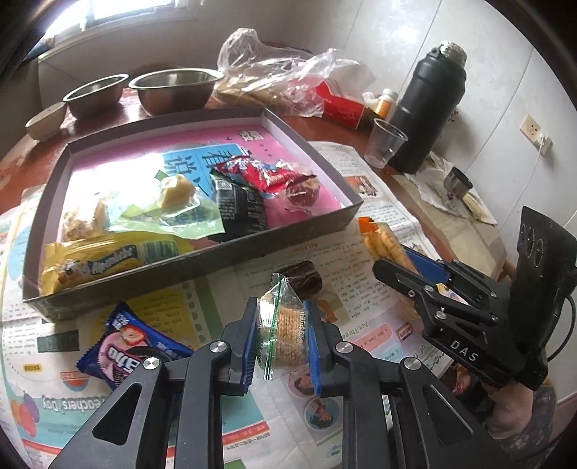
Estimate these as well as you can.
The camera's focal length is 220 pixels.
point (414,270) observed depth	0.156 meters
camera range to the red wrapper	0.159 meters
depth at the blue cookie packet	0.096 meters
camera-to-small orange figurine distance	Not in view
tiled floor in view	No
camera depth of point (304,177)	0.159 meters
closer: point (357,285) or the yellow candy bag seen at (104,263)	The yellow candy bag seen at (104,263)
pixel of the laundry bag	No laundry bag in view
